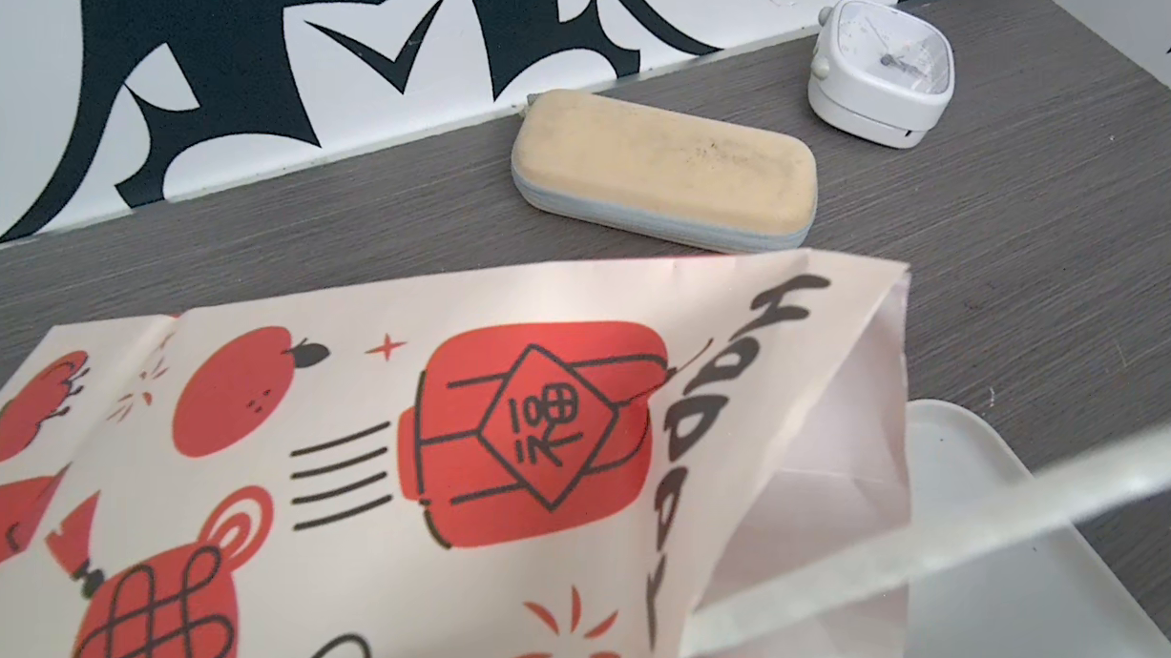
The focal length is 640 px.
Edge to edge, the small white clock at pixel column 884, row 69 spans 9.3 centimeters.
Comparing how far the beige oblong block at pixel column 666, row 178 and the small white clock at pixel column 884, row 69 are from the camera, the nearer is the beige oblong block.
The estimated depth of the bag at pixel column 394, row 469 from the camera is 15.5 centimeters.
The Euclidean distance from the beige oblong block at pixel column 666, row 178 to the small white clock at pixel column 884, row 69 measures 18.2 centimeters.
